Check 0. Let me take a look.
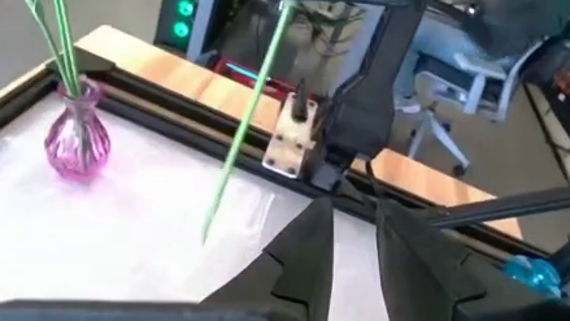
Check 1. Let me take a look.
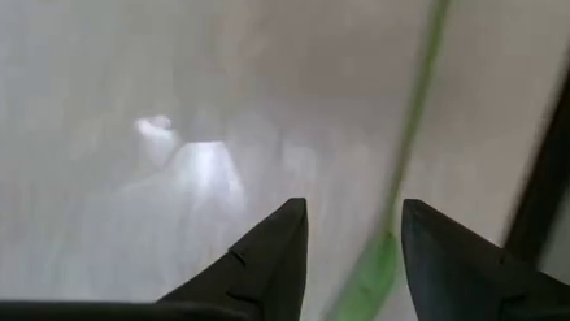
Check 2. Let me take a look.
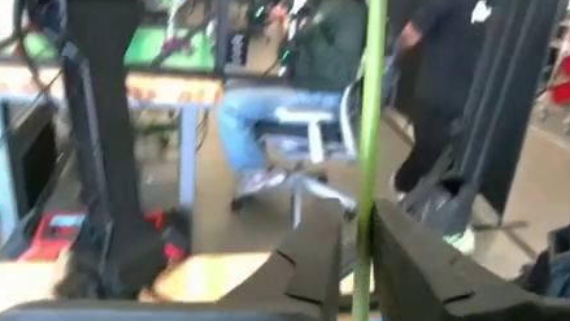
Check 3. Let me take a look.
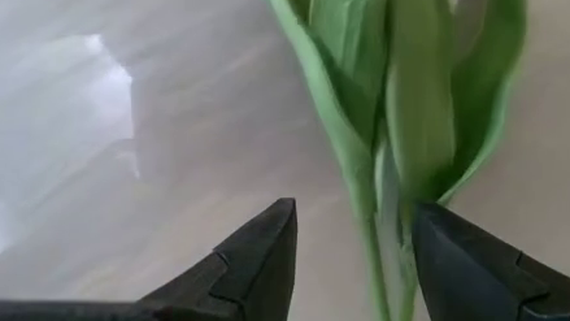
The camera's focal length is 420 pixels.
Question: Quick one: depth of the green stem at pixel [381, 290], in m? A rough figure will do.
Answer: The green stem at pixel [381, 290] sits about 0.13 m away.

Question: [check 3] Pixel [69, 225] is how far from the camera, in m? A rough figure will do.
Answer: Maybe 0.13 m.

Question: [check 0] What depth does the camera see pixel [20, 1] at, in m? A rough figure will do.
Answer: Looks like 2.09 m.

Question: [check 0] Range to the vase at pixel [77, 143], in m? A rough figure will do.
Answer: Roughly 0.44 m.

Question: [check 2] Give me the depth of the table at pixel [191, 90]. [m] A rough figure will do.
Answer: Somewhere near 1.39 m.

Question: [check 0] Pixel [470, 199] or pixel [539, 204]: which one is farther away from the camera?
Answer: Pixel [470, 199] is more distant.

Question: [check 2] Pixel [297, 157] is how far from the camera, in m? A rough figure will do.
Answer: Approximately 2.02 m.

